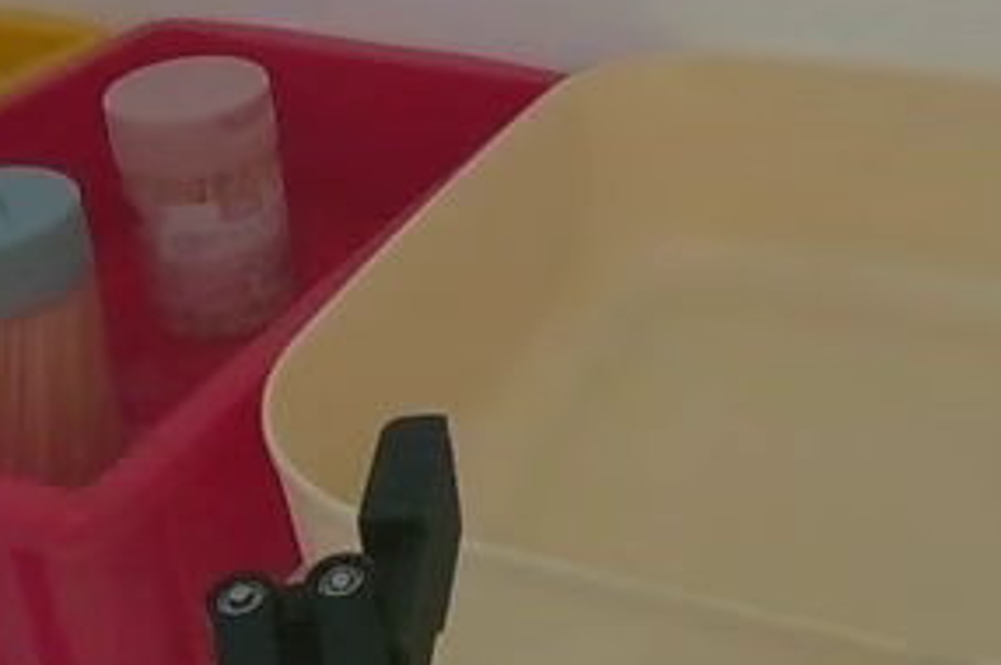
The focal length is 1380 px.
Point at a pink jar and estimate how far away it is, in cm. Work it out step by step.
Position in the image: (187, 117)
Opposite edges: (181, 62), (227, 335)
Size in the image = sqrt((227 - 181)^2 + (335 - 62)^2) = 277 px
Actual size ≈ 8.7 cm
Distance from the camera = focal length * actual size / size in the image = 1380 * 8.7 / 277 = 43.3 cm
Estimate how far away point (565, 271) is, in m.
0.444
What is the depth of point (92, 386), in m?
0.369
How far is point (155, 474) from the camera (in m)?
0.279
